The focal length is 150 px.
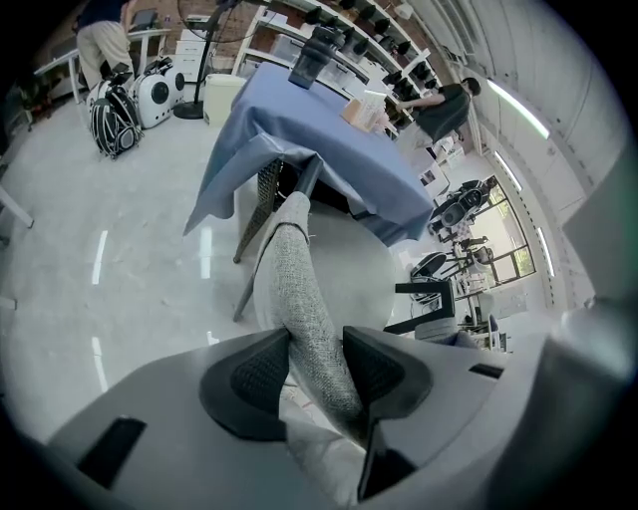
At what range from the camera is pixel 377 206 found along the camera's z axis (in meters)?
0.377

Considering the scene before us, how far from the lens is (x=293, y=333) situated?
9.2cm

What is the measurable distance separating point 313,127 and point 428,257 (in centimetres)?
166.6

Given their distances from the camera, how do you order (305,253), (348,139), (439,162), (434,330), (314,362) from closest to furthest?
(314,362) < (305,253) < (348,139) < (434,330) < (439,162)

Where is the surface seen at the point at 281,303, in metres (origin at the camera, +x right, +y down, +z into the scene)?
(-0.022, 0.031, 0.095)

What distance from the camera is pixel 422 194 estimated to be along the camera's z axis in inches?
14.92

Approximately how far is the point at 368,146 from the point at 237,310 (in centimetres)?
62.4

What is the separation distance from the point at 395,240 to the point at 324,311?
1.938 feet

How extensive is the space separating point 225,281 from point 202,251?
0.184 meters

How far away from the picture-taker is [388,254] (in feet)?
1.782

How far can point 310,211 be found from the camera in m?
0.418

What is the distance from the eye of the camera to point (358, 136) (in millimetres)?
268

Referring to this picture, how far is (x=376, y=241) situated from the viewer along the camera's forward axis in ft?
1.731

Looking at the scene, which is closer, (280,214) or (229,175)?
(280,214)

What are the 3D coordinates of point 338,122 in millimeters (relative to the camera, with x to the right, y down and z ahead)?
(48, -284, 255)

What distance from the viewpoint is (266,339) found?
76 mm

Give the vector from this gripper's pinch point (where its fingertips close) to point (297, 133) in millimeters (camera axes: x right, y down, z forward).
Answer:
(-32, -217, 58)

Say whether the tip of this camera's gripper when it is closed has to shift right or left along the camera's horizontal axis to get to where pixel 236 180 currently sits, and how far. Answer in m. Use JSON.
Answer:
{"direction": "left", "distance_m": 0.127}

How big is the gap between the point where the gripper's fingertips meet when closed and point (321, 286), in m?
0.235

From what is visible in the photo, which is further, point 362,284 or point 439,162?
point 439,162

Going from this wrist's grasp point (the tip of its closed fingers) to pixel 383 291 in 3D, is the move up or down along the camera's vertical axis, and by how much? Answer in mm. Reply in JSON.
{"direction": "down", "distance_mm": 62}

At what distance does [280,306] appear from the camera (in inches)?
3.72

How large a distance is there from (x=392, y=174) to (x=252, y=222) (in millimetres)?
453

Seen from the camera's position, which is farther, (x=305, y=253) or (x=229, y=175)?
(x=229, y=175)

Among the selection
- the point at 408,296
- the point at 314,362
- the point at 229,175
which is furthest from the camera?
the point at 408,296

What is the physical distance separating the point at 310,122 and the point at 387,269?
0.487 meters

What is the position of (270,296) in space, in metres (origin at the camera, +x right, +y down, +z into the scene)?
(-0.032, 0.028, 0.101)
